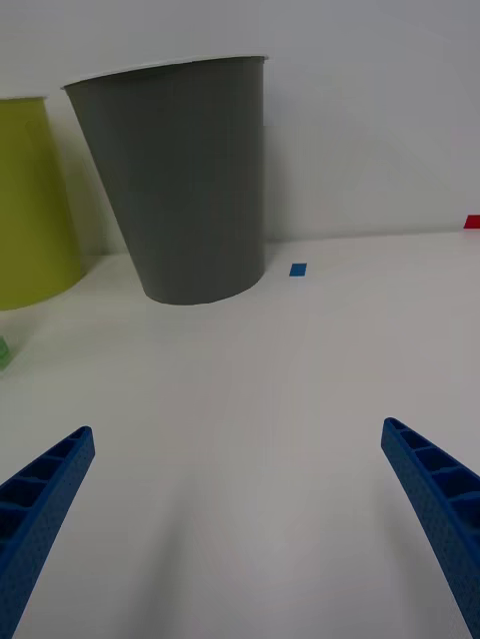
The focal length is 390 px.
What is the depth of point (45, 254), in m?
0.492
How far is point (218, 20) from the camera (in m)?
0.454
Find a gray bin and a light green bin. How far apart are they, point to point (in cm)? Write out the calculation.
Gray bin: pixel (185, 190), depth ≈ 37.2 cm
Light green bin: pixel (31, 205), depth ≈ 45.9 cm
Offset across the image ≈ 19.4 cm
Depth offset = 45.9 - 37.2 = 8.7 cm
Total distance = sqrt(offset across the image^2 + depth offset^2) = sqrt(19.4^2 + 8.7^2) = 21.3 cm
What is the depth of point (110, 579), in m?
0.196
